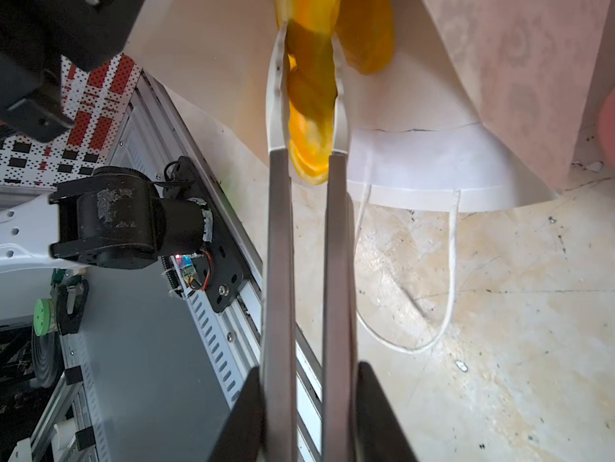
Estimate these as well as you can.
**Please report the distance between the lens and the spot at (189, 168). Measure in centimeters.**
42.4 cm

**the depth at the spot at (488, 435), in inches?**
8.9 in

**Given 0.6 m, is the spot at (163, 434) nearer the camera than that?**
yes

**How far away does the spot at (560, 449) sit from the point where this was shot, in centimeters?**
20.3 cm

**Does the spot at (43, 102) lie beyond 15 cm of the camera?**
no

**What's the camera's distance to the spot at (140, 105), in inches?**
21.3 in

